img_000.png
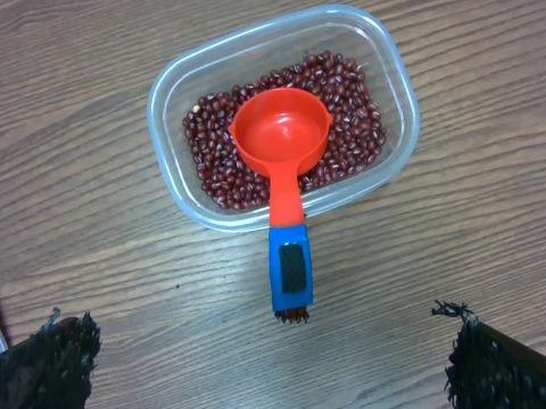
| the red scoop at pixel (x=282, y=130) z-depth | 266 millimetres |
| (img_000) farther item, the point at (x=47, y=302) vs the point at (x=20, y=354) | The point at (x=47, y=302) |
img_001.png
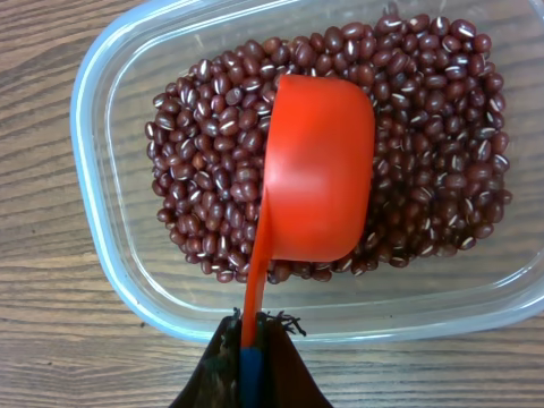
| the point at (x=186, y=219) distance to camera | 148 millimetres |
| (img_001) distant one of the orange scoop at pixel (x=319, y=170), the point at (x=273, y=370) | The orange scoop at pixel (x=319, y=170) |
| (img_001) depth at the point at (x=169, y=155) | 145 millimetres |
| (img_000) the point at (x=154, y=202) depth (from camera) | 298 millimetres |
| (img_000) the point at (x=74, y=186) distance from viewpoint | 301 millimetres |
